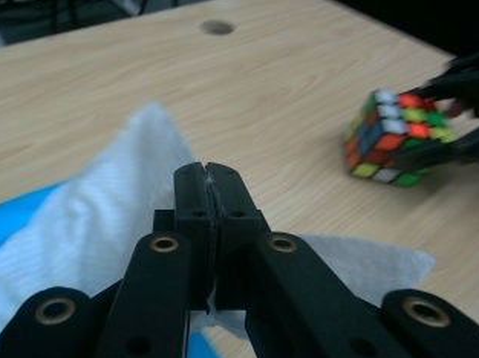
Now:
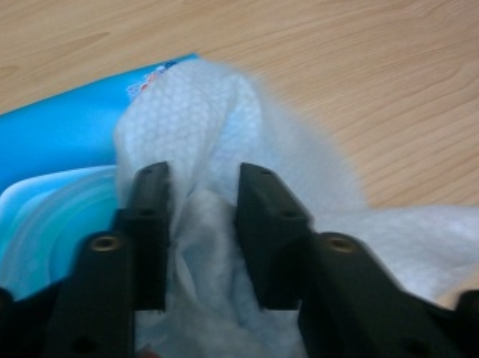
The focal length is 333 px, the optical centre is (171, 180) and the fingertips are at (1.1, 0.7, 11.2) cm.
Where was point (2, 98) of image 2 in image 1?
out of view
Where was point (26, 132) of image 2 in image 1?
out of view
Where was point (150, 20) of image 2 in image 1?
[67, 135]
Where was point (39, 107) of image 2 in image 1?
out of view
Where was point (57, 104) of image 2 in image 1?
out of view
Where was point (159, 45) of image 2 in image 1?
[74, 154]
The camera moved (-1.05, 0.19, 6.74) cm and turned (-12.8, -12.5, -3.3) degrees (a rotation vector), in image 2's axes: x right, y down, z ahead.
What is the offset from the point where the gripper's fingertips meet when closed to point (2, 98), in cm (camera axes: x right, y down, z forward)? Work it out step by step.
In image 1: out of view, so can't triangulate
Depth ≈ 22.9 cm
Right of the camera = (x - centre x) · depth / focal length = (2 - 171) · 22.9 / 333 = -11.6 cm
Down from the camera = (y - centre y) · depth / focal length = (98 - 180) · 22.9 / 333 = -5.6 cm
From the fingertips = (right, down, depth) - fingertips = (-11.6, -5.6, 22.9) - (1.1, 0.7, 11.2) = (-12.7, -6.3, 11.7) cm
Between the fingers? no
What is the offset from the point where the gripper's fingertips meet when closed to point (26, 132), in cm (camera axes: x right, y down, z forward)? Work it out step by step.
In image 1: out of view, so can't triangulate
Depth ≈ 12.9 cm
Right of the camera = (x - centre x) · depth / focal length = (26 - 171) · 12.9 / 333 = -5.6 cm
Down from the camera = (y - centre y) · depth / focal length = (132 - 180) · 12.9 / 333 = -1.9 cm
From the fingertips = (right, down, depth) - fingertips = (-5.6, -1.9, 12.9) - (1.1, 0.7, 11.2) = (-6.7, -2.6, 1.7) cm
Between the fingers? no
